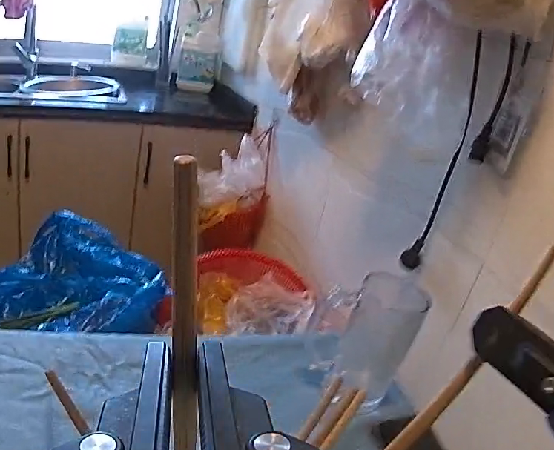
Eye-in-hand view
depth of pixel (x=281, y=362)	55.7 centimeters
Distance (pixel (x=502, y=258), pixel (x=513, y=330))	50.2 centimeters
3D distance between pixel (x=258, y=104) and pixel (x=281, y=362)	98.4 centimeters
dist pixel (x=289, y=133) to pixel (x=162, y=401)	113.4 centimeters
